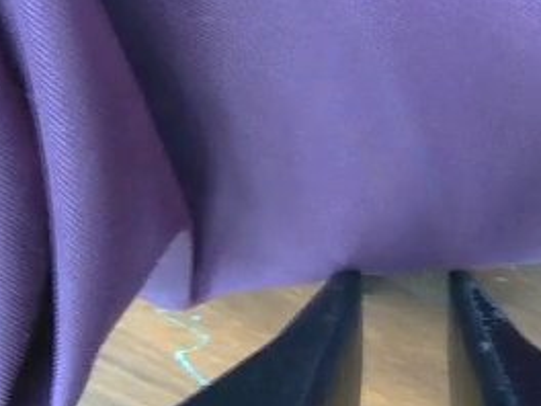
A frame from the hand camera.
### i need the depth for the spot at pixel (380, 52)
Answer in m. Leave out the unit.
0.114

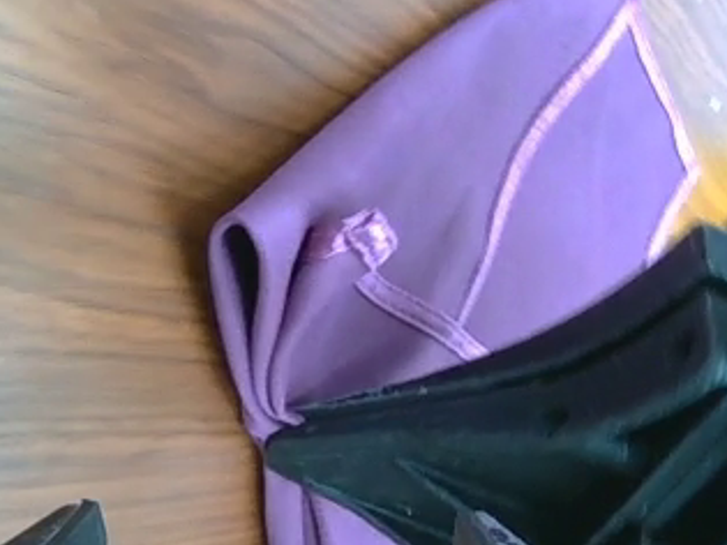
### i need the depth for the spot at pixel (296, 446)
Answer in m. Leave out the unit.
0.231

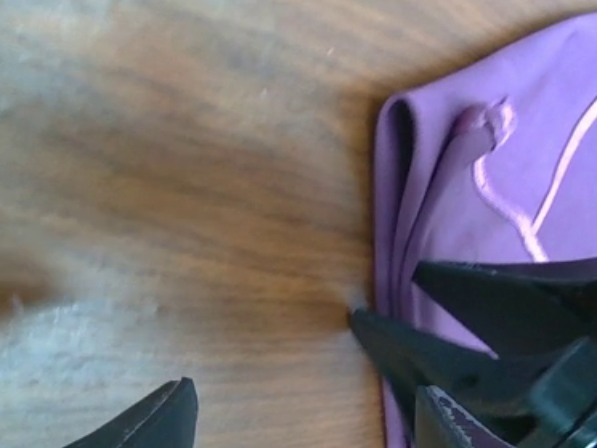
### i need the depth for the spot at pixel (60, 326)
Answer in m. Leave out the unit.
0.170

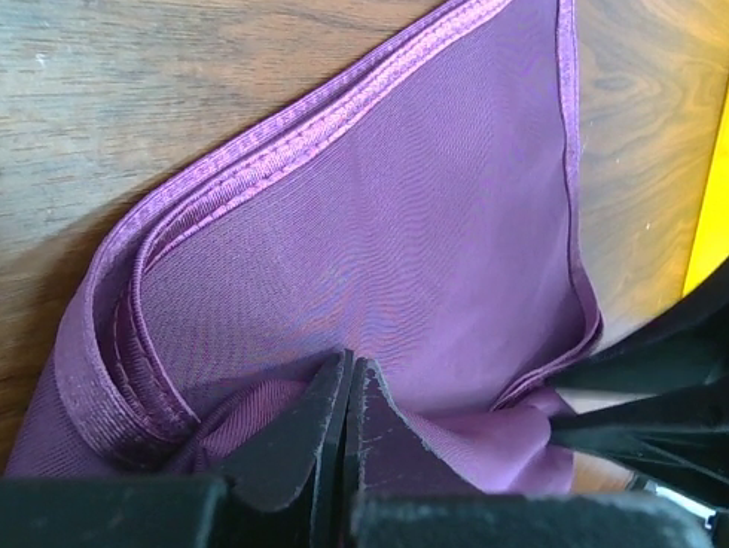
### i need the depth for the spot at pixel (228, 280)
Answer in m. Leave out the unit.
0.119

